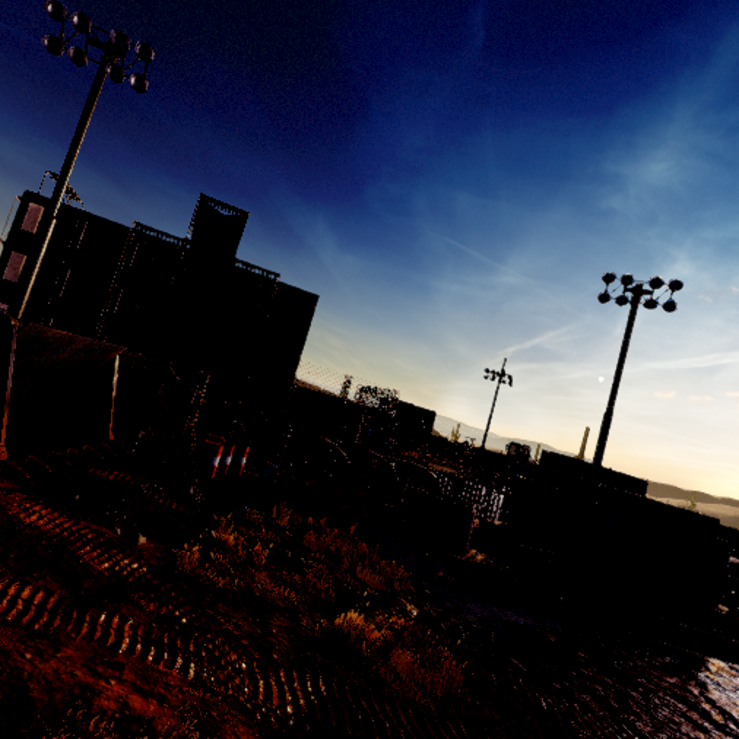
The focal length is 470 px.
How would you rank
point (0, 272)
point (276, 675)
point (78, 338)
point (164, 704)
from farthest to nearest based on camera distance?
point (0, 272) → point (78, 338) → point (276, 675) → point (164, 704)

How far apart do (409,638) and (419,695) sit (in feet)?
4.33

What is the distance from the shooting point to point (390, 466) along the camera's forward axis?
51.5 feet

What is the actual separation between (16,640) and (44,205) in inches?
1563

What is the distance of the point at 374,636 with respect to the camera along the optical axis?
653 centimetres

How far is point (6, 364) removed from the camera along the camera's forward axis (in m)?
6.87

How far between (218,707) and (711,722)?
747 cm

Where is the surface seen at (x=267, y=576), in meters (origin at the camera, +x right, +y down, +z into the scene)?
(-1.67, 3.36, 7.60)

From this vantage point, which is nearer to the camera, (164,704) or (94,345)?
(164,704)

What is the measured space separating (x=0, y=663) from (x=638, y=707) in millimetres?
8178

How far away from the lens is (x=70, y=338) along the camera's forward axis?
27.2ft

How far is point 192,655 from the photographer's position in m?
4.89

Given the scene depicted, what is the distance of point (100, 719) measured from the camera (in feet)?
11.7

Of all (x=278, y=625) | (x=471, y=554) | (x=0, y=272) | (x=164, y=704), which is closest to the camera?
(x=164, y=704)

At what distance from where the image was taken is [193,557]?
669cm

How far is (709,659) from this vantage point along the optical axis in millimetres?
10642

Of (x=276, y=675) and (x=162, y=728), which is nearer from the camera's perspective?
(x=162, y=728)

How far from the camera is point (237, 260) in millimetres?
37540

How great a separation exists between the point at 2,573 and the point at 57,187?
11.7 metres

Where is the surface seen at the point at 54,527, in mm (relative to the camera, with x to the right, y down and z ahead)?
(-4435, 2227, 6340)

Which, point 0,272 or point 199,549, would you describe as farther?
point 0,272

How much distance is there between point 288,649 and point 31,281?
12442mm

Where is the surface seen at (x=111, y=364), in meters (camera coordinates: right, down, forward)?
(-5.96, -0.12, 10.40)
